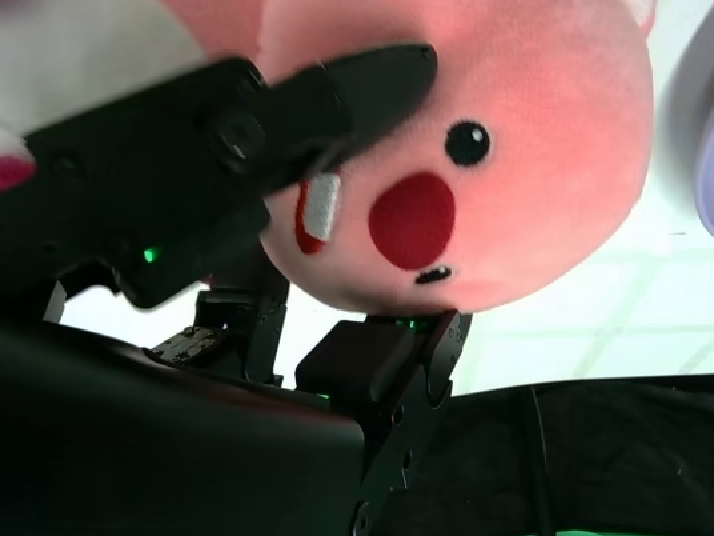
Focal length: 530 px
(1) What's the as-the-crow-flies distance from the spot at (548, 511) to the spot at (536, 75) (cm)?
Solution: roughly 70.0 cm
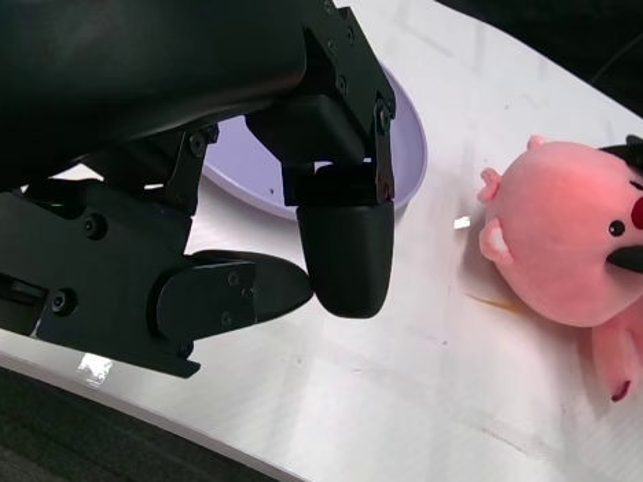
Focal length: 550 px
(2) What's the as-the-crow-flies distance from the spot at (625, 165) to the spot at (640, 407) (cm)?
Solution: roughly 17.4 cm
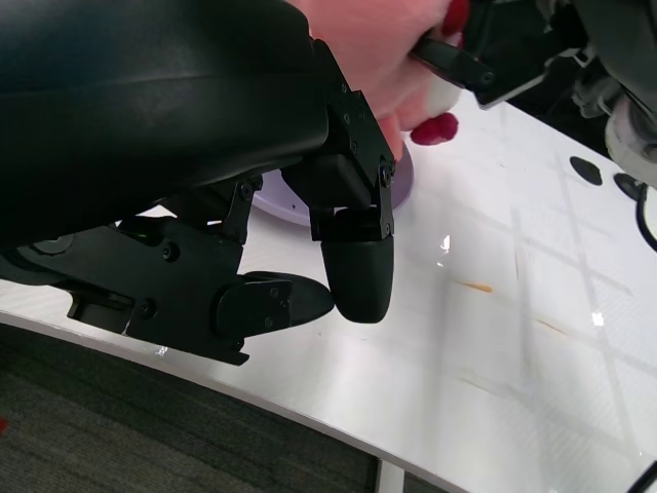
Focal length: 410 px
(3) What's the as-the-crow-flies distance from the spot at (315, 199) to the spot at (114, 451) (cm)?
Solution: roughly 86.0 cm
